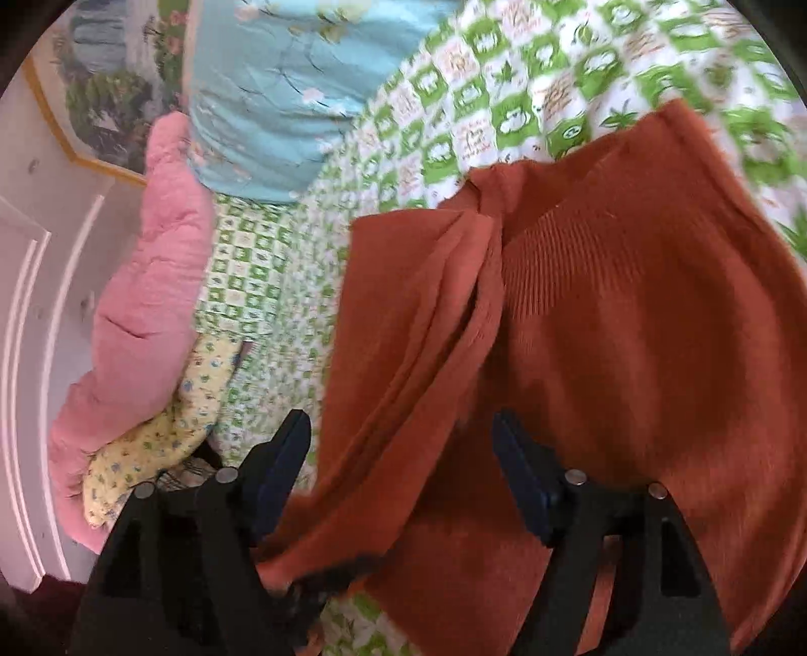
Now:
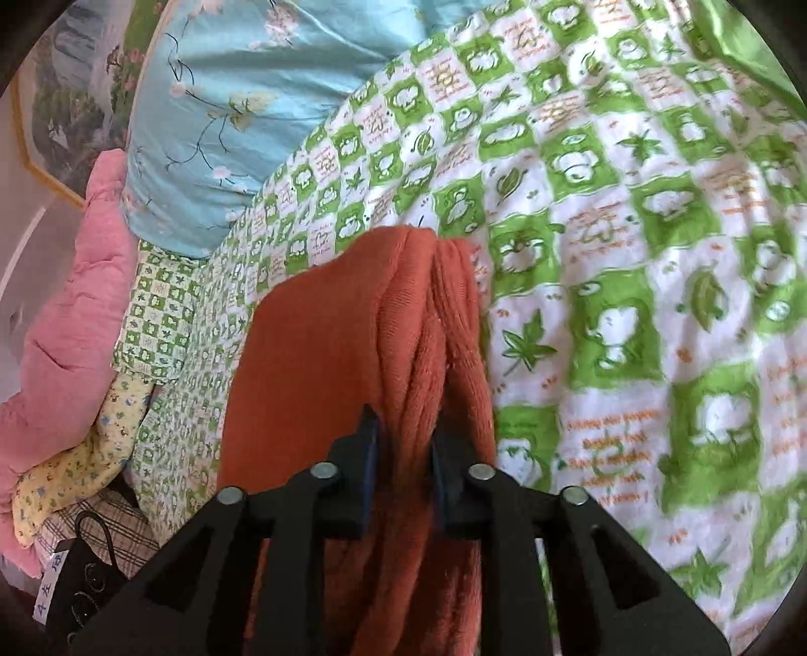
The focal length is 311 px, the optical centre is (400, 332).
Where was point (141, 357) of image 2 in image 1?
[228, 314]
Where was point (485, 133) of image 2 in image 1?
[665, 28]
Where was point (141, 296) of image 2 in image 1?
[224, 250]
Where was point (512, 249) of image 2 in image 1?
[751, 140]
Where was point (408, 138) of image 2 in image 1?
[565, 29]
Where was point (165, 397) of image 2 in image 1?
[255, 354]
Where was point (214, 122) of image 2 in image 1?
[298, 39]
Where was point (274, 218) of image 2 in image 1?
[391, 132]
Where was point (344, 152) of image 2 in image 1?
[481, 47]
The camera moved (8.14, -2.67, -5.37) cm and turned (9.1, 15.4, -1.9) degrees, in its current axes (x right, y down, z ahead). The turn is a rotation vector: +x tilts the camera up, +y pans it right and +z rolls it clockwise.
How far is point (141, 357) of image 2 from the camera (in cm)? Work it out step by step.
In image 1: (228, 314)
Lens distortion: too large to triangulate
Depth ≈ 58.1 cm
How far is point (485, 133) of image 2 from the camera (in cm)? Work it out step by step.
In image 1: (665, 28)
Lens distortion: too large to triangulate
Depth ≈ 17.7 cm
